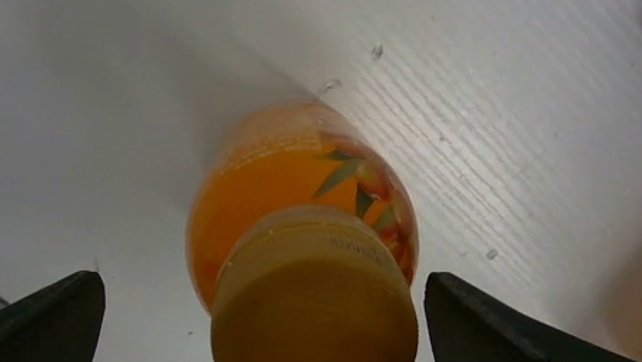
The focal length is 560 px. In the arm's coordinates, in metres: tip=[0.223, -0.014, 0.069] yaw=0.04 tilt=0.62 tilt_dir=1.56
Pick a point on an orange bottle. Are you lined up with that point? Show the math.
Orange bottle: pixel (303, 222)
Spot straight below the gripper: (262, 283)
Offset right in the picture ≈ 0.009 m
Offset up in the picture ≈ 0.026 m
Picture right, in the arm's axes = (cos(yaw), sin(yaw)) = (cos(0.04), sin(0.04)) = (0.999, 0.040)
Picture up, in the arm's axes = (-sin(yaw), cos(yaw)) = (-0.040, 0.999)
Move = offset right × picture right + offset up × picture up = 0.009 × (0.999, 0.040) + 0.026 × (-0.040, 0.999) = (0.008, 0.026) m
Goal = tip + move = (0.223, -0.014) + (0.008, 0.026) = (0.231, 0.012) m
Length of the move = √(0.008² + 0.026²) = 0.027 m
Lined up (within 0.02 m)? 0.027 ≥ 0.02, so no
